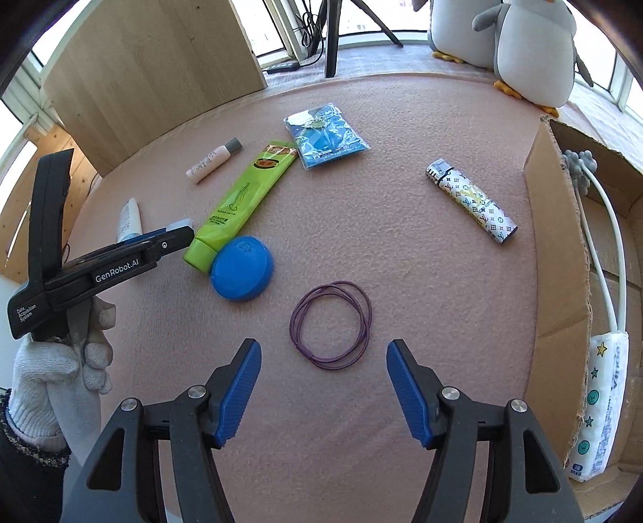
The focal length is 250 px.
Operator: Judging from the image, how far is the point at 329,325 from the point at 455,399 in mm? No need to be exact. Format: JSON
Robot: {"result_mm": 97}
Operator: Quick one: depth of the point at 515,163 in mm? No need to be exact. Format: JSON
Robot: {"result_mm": 157}
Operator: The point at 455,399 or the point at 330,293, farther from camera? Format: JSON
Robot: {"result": "point at 330,293"}
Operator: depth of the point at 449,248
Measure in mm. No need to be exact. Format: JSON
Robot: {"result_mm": 151}
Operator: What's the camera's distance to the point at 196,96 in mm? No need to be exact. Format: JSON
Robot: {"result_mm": 313}
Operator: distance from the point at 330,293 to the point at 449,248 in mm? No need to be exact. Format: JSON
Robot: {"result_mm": 86}
